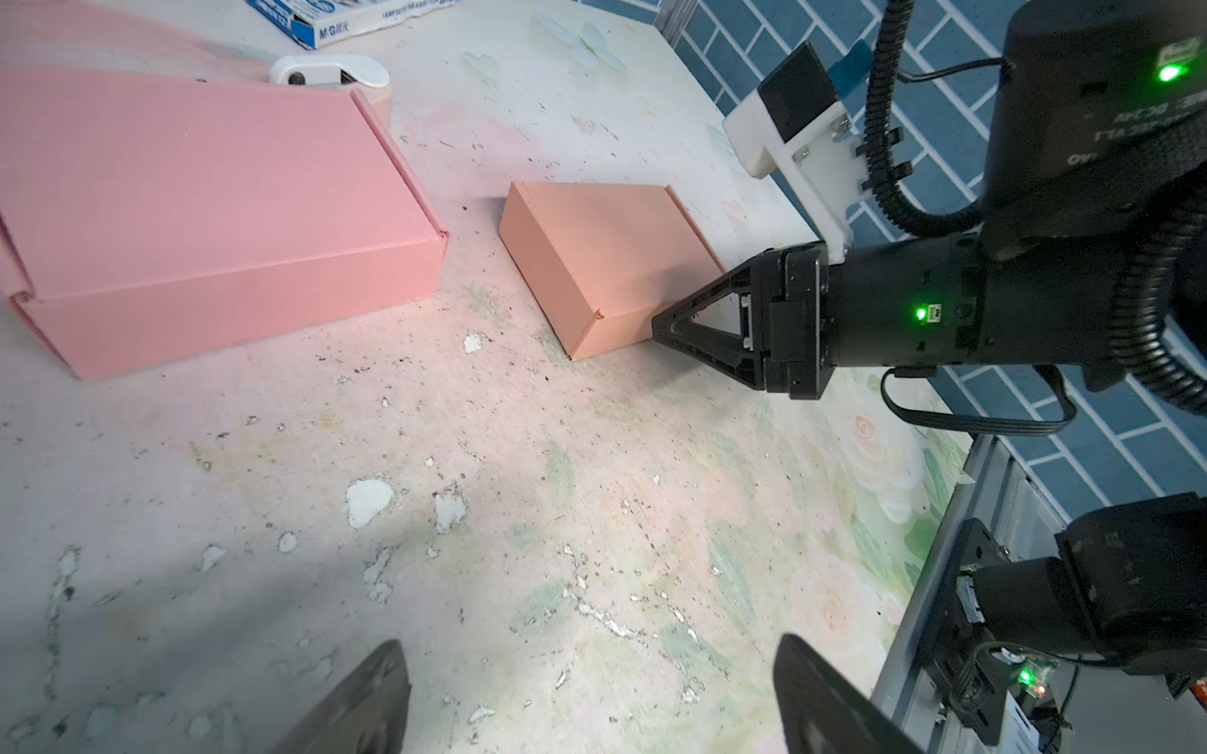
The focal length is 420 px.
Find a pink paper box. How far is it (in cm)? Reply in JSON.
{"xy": [186, 239], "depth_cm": 16.2}
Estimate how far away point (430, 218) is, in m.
0.22
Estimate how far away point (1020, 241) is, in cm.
15.6
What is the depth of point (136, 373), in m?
0.17
